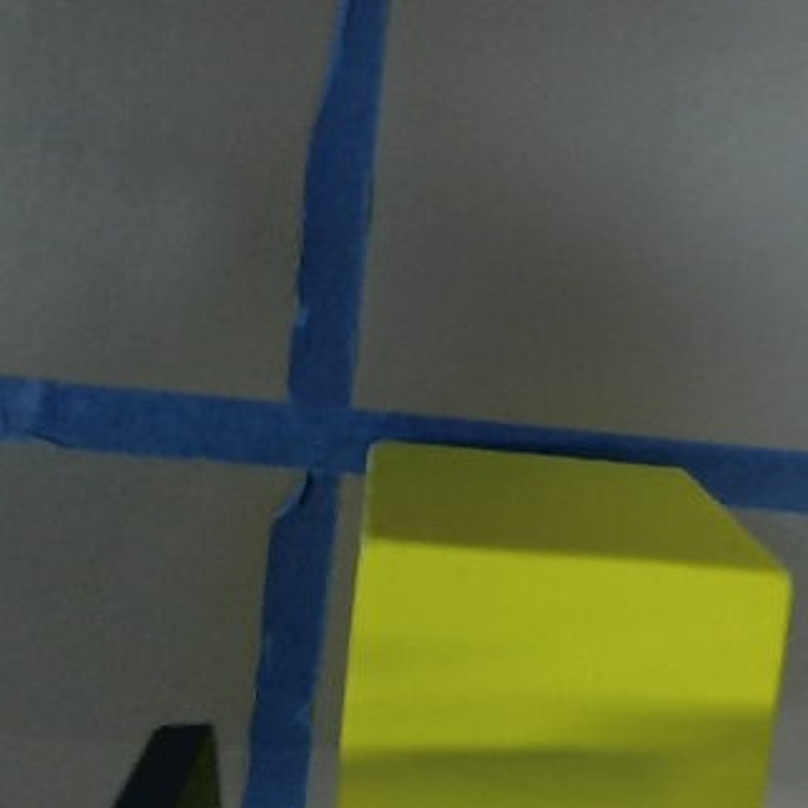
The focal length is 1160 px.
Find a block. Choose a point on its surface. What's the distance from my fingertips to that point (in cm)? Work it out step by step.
Where the fingertips would meet: at (563, 745), depth ≈ 16.0 cm
Block: at (570, 623), depth ≈ 13.3 cm
Ahead = object depth − fingertip depth = 13.3 − 16.0 = -2.7 cm
Right of the fingertips ≈ -0.1 cm
Down from the fingertips ≈ -2.4 cm
Straight-line distance = √(ahead² + right² + down²) = √((-2.7)² + (-0.1)² + (-2.4)²) = 3.6 cm
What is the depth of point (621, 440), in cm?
18.4
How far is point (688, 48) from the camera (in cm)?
17.8
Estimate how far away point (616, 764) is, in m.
0.134
